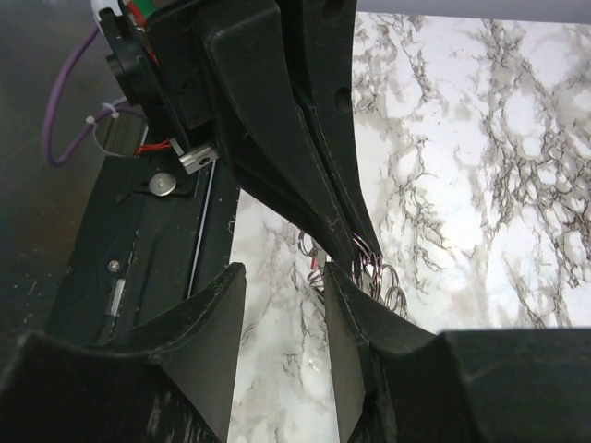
So how far away from us is the spot at pixel (334, 70) in this picture? A rough figure will do. Write numbers in words.
Five inches
What's the distance from my viewpoint to the spot at pixel (211, 378)? A rough figure will do. Write numbers in words.
Four inches
I wonder if the spot at pixel (366, 391) is further away from the camera than the spot at pixel (294, 341).
No
What distance is there between the spot at pixel (279, 161) and the spot at pixel (211, 378)? A rough figure will do. Write numbers in words.
Three inches
How far from the camera would you say the spot at pixel (279, 161) is? A rough figure will do. Write numbers in words.
Five inches
The spot at pixel (117, 396) is how far from the camera? A rough figure will do. Write numbers in words.
Two inches
how far is it the spot at pixel (81, 257) to the spot at pixel (294, 341)
A rough figure will do. Write numbers in words.
Nine inches
Report the point-to-point distance between the spot at pixel (117, 396) and the spot at pixel (334, 70). A rough figure will do. Write numbers in words.
Four inches
